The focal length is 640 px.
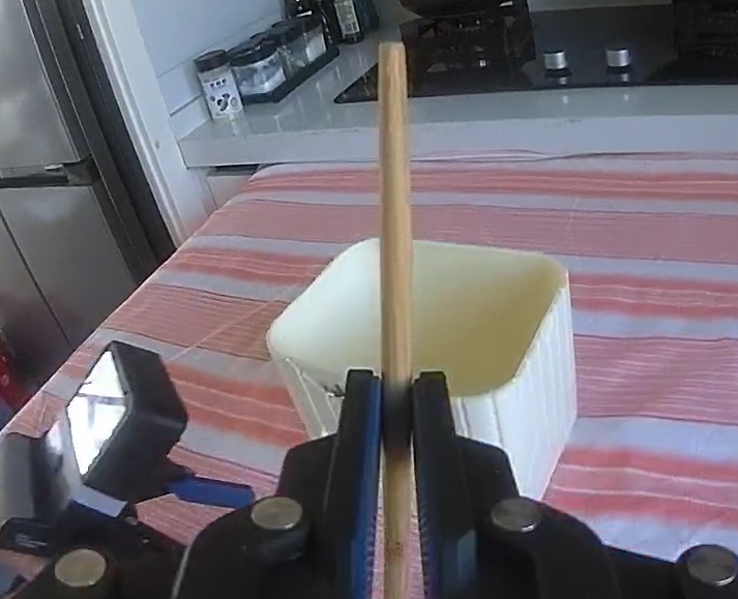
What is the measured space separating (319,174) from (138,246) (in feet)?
1.36

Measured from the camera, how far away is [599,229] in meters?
0.60

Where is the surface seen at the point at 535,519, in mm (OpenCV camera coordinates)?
(22, 30, 79)

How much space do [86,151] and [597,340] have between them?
88.6 cm

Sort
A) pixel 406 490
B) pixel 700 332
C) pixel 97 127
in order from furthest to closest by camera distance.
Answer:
pixel 97 127 > pixel 700 332 > pixel 406 490

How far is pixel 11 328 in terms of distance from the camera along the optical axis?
1.65m

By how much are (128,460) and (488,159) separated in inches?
23.87

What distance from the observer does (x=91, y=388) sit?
0.32 m

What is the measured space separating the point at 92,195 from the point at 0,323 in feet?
3.01

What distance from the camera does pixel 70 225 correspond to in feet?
3.79

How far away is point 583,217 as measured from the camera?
621mm

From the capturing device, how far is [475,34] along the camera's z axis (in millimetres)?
936

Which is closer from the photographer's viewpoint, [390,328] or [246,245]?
[390,328]

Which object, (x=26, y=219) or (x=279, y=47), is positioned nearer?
(x=279, y=47)

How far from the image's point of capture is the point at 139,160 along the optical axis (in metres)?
0.94

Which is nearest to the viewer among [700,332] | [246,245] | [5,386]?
[700,332]

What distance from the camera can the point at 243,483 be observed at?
1.365 feet

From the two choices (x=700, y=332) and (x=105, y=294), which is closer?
(x=700, y=332)

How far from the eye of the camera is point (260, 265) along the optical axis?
0.70 metres

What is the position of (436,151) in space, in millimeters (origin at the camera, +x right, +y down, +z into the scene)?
(85, -187, 790)

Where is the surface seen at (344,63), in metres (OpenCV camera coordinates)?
(-0.047, -0.426, 1.099)

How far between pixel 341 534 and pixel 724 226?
23.17 inches

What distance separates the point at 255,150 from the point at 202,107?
0.18 meters
